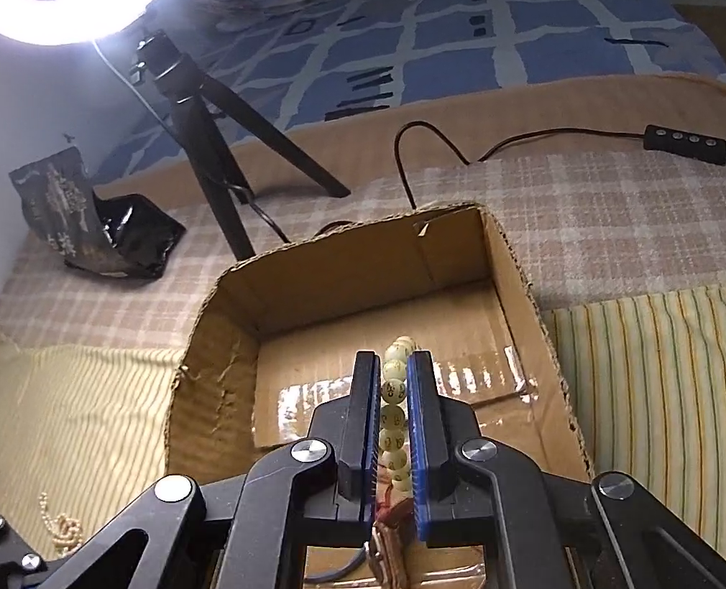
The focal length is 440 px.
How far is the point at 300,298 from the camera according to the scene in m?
0.264

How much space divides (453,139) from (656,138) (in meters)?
0.171

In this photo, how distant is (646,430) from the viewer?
0.565 feet

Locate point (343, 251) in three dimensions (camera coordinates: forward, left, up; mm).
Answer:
(242, 11, 23)

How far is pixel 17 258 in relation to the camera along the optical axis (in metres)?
0.574

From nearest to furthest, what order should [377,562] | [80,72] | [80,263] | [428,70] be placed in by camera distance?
1. [377,562]
2. [80,263]
3. [428,70]
4. [80,72]

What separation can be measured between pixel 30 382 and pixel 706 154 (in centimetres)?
66.2

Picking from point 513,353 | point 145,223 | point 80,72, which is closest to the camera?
point 513,353

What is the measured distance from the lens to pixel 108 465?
0.915 feet

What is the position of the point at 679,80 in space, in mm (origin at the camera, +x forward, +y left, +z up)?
(306, -303, 199)

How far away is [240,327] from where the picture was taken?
0.881ft

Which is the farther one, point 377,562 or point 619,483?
point 377,562

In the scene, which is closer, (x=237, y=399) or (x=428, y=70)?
(x=237, y=399)

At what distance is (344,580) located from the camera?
183 mm

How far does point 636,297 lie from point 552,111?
0.200 m

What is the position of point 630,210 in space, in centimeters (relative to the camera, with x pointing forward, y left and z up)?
(24.7, -17.4, 5.2)

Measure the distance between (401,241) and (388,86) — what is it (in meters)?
0.329

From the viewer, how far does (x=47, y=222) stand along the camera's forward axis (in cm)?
40.9

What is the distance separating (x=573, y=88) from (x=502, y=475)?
1.273 ft

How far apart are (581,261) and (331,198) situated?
21.2 cm

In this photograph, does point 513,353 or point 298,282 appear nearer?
point 513,353

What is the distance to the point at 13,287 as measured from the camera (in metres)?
0.529

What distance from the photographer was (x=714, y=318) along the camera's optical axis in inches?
7.15
